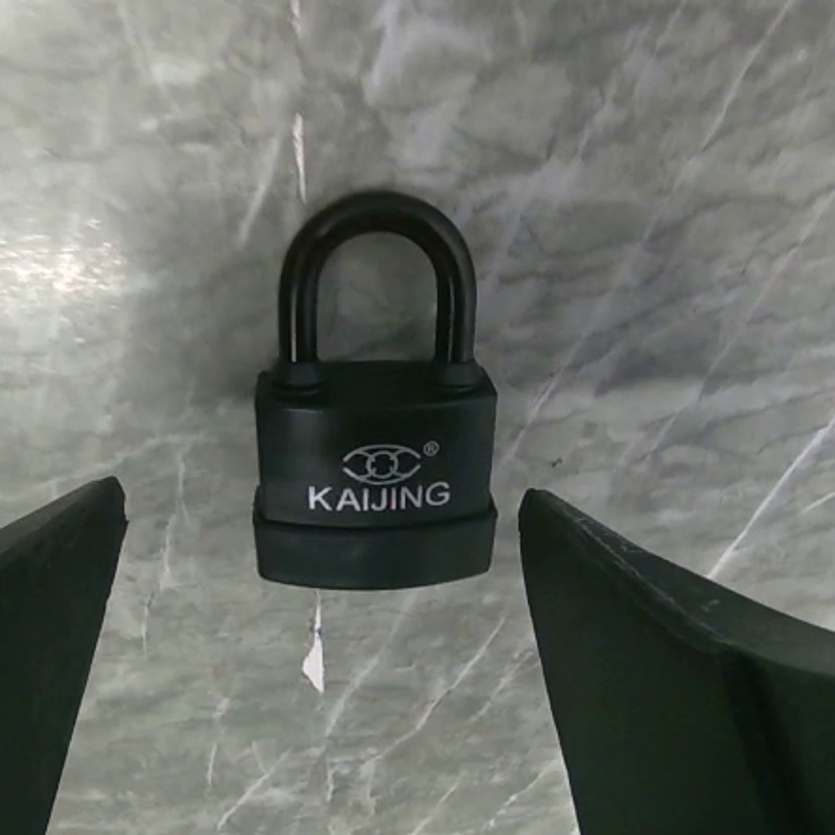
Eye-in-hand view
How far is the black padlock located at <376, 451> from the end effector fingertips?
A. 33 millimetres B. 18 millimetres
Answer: B.
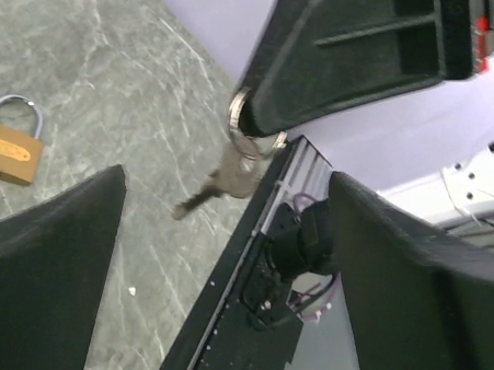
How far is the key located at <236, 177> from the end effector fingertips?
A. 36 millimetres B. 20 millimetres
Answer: B.
